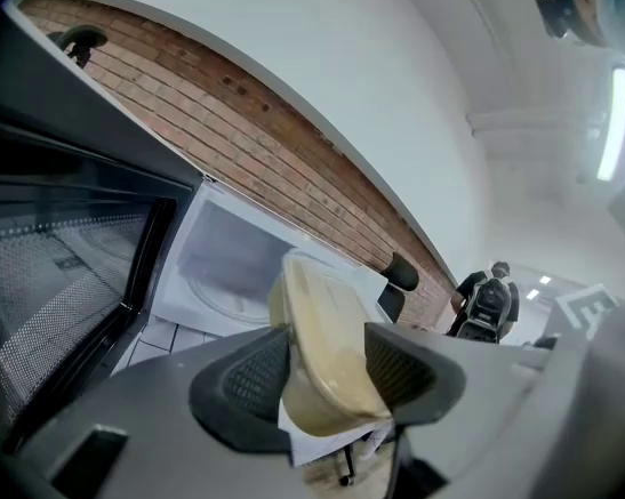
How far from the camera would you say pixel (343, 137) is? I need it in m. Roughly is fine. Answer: approx. 0.62 m
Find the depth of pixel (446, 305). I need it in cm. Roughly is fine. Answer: approx. 205 cm
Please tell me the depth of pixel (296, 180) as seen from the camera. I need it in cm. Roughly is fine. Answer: approx. 72 cm
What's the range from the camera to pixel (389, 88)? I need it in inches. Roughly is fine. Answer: approx. 24 in
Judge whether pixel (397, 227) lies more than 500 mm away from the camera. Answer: yes
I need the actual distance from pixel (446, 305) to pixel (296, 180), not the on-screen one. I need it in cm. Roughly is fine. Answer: approx. 265 cm
